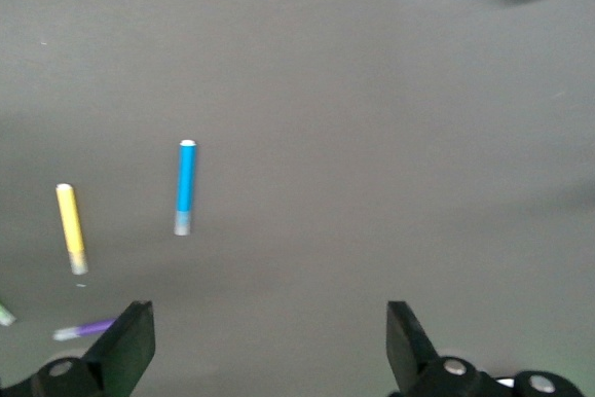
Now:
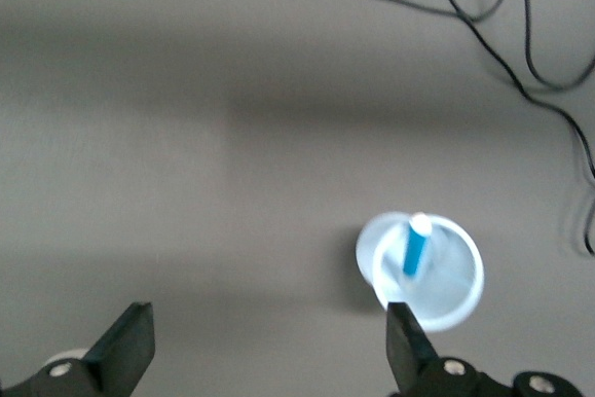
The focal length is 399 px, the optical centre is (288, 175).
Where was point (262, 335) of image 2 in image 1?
[440, 40]
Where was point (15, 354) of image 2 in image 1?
[244, 103]
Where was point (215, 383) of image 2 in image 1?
[407, 88]
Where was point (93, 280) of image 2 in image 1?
[291, 27]
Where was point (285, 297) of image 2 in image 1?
[454, 2]
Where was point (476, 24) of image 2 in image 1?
out of view
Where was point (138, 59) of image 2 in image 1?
out of view
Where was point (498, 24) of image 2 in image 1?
out of view
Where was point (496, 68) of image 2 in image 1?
out of view
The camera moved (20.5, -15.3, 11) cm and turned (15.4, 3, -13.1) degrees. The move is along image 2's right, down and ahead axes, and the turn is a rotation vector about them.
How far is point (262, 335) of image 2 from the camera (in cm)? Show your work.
Same point in image 1: (440, 40)
Lens distortion: small
With the camera's turn undone = (440, 40) rotated by (-15.4, -3, 13.1) degrees = (424, 185)
Shift in x = 424 - 262 = 162 px
Pixels from centre = 424 - 288 = 136 px
Depth = (focal length × move right - pixels from centre × move ahead) / shift = (399 × 20.5 - 136 × 11) / 162 = (8179.5 - 1496) / 162 = 6683.5 / 162 = 41.3 cm
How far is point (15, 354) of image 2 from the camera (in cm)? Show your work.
Same point in image 1: (244, 103)
Lens distortion: small
With the camera's turn undone = (244, 103) rotated by (-15.4, -3, 13.1) degrees = (229, 200)
Shift in x = 229 - 15 = 214 px
Pixels from centre = 229 - 288 = -59 px
Depth = (focal length × move right - pixels from centre × move ahead) / shift = (399 × 20.5 - (-59) × 11) / 214 = (8179.5 - (-649)) / 214 = 8828.5 / 214 = 41.3 cm
